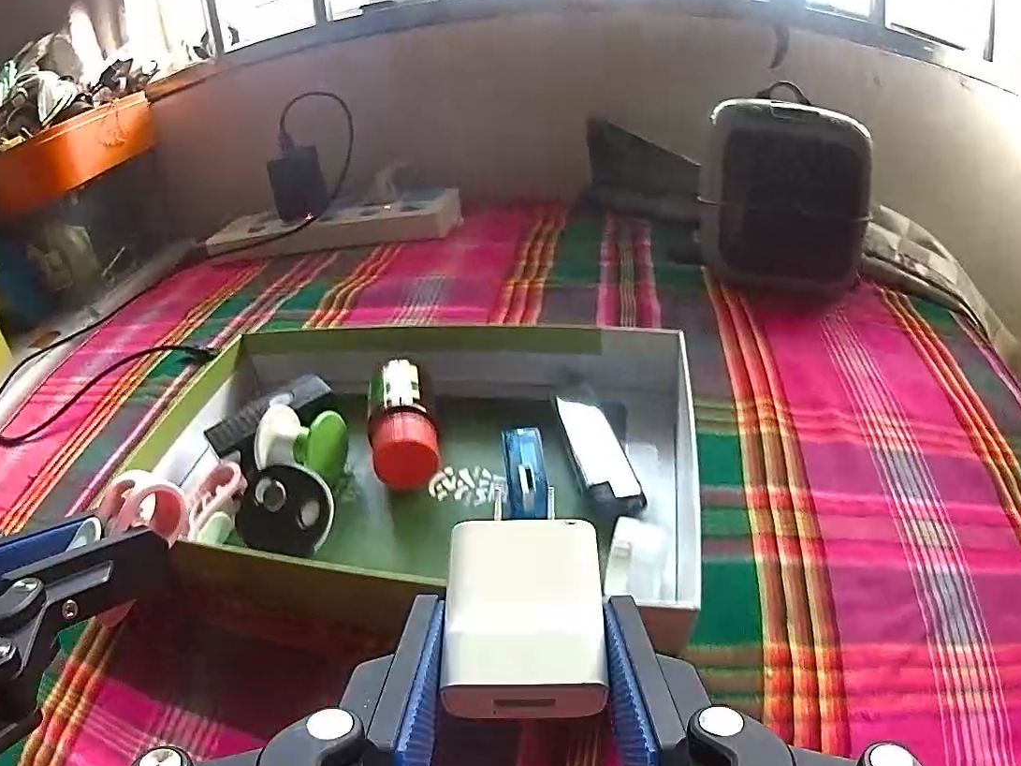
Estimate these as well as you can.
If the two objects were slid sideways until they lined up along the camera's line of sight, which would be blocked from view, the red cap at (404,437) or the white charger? the red cap
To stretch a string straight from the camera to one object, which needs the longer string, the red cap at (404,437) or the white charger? the red cap
